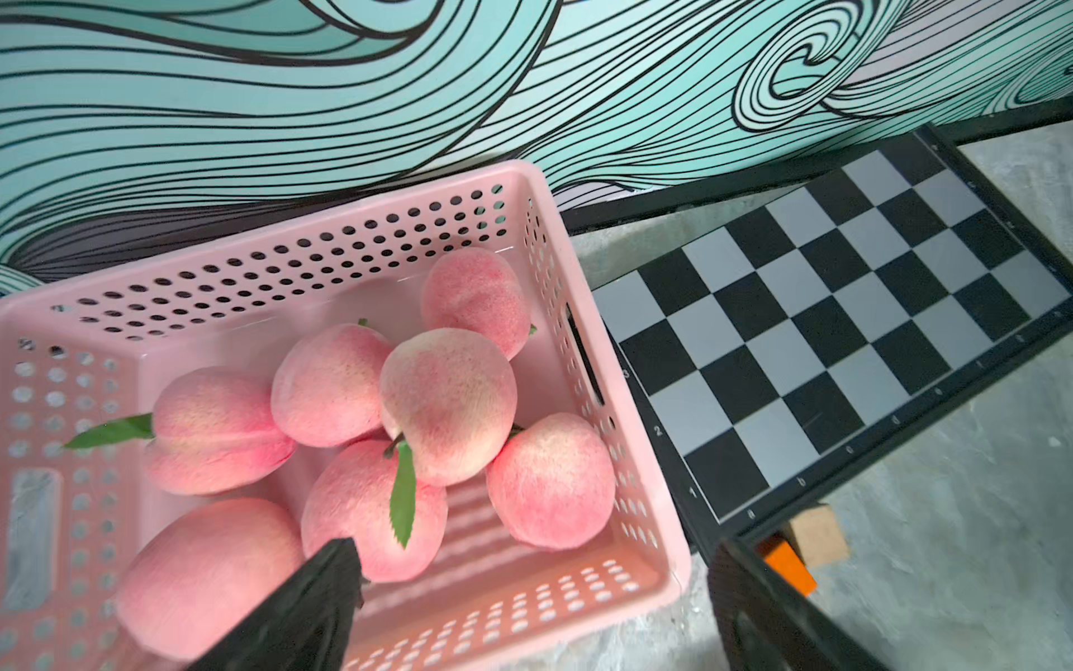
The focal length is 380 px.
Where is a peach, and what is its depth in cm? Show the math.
Position in the image: (549, 476)
Edges: (501, 520), (607, 452)
Size in the image = √((607 - 501)² + (520 - 452)²) = 126 px
Actual size ≈ 6.8 cm
Distance = focal length · actual size / size in the image = 380 · 6.8 / 126 = 20.5 cm
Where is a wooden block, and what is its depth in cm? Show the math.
Position in the image: (813, 534)
Edges: (793, 548), (840, 529)
Size in the image = √((840 - 793)² + (548 - 529)²) = 51 px
Actual size ≈ 3.4 cm
Distance = focal length · actual size / size in the image = 380 · 3.4 / 51 = 25.3 cm
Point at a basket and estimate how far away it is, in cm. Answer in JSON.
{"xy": [102, 334], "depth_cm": 25.9}
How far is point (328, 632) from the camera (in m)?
0.08
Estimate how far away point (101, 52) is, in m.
0.18
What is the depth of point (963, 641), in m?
0.25
